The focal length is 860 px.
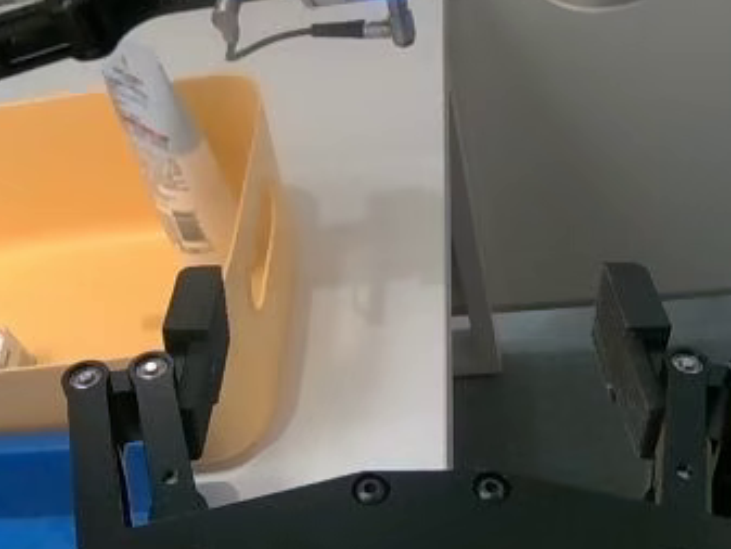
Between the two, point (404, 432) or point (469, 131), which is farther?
point (469, 131)

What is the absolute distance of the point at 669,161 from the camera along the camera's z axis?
1063 mm

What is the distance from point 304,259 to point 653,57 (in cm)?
58.5

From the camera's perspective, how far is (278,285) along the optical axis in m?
0.462

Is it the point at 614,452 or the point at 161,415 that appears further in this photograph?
the point at 614,452

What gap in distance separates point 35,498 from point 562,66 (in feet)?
2.358

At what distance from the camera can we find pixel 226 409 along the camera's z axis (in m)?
0.408

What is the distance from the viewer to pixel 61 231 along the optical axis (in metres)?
0.544

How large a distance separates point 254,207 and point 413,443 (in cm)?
14.0

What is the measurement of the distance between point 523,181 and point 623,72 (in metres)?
0.200

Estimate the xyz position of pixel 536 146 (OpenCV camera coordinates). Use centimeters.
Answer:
(21.1, -15.8, 104.0)

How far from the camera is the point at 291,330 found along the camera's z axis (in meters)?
0.498

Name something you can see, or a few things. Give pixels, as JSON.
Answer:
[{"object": "white tube", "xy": [168, 142]}]

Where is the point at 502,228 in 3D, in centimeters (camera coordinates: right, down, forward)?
(18.7, -6.4, 116.4)

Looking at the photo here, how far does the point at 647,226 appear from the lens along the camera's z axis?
1.163 metres

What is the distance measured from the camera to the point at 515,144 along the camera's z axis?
1.039 meters

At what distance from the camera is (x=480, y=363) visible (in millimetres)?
1372
